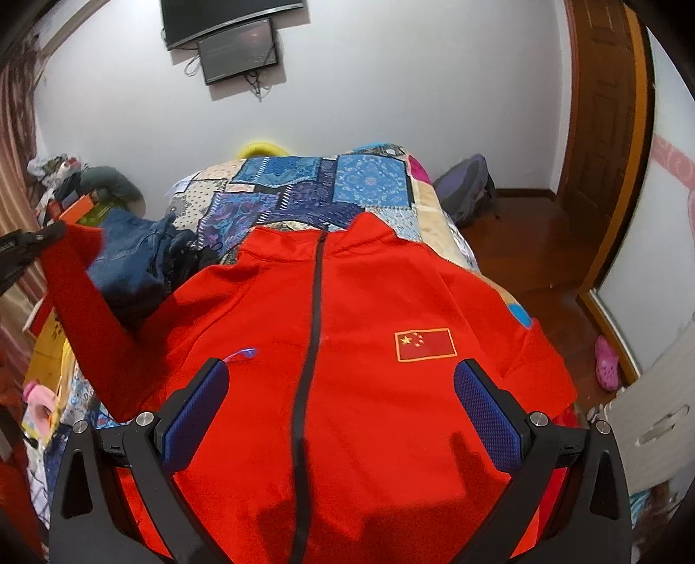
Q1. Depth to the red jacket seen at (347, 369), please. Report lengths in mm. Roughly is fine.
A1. 235 millimetres

